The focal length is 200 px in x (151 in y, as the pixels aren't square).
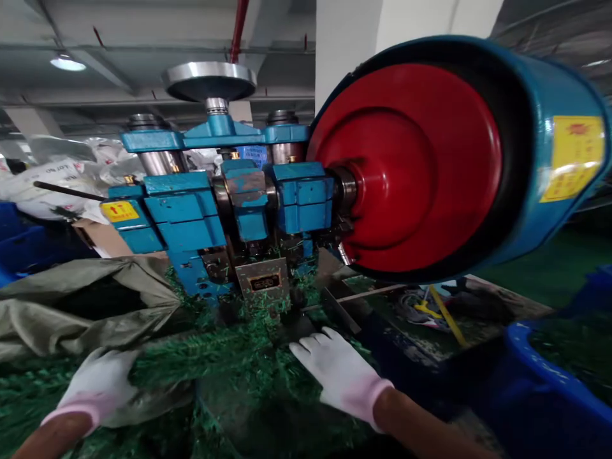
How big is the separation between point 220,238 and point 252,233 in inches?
1.76

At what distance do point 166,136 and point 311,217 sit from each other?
22.2 cm

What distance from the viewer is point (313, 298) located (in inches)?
21.81

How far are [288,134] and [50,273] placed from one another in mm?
1023

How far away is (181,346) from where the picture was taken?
0.334 metres

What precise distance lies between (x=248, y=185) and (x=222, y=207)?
4.5cm

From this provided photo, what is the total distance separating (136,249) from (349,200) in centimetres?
24.0

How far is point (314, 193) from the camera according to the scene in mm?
215

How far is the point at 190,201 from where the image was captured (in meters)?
0.165

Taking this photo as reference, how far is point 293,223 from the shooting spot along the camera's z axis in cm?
23.0

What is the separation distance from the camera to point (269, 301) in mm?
304

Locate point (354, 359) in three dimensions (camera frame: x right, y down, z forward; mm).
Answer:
(75, 274, 336)

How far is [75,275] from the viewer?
593mm

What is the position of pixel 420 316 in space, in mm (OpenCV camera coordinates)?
(352, 362, 699)

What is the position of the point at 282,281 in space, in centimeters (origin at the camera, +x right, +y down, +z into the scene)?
(-3.6, 10.0, 29.1)

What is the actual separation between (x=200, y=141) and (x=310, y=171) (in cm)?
16.5

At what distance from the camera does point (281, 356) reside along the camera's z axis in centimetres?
35.7

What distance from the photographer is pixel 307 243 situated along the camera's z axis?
32.7 cm
